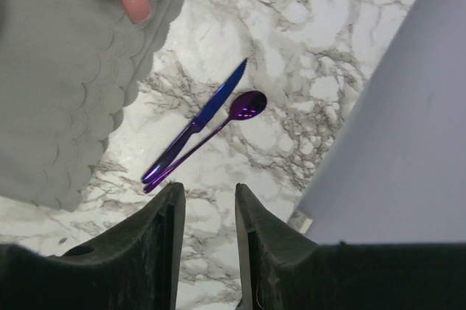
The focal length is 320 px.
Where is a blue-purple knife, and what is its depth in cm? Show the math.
Location: (215, 102)
Edges: (145, 183), (245, 69)
Apparent size = √((245 − 145)² + (183 − 69)²) = 152 px
Physical size ≈ 20.4 cm
Distance from the camera = focal length × physical size / apparent size = 320 × 20.4 / 152 = 42.9 cm
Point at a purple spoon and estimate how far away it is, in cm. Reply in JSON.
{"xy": [247, 106], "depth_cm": 42.7}
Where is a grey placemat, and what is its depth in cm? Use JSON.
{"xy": [14, 110], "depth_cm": 33.8}
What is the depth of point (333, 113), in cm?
51.2
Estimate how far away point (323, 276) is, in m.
0.032
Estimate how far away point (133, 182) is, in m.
0.428
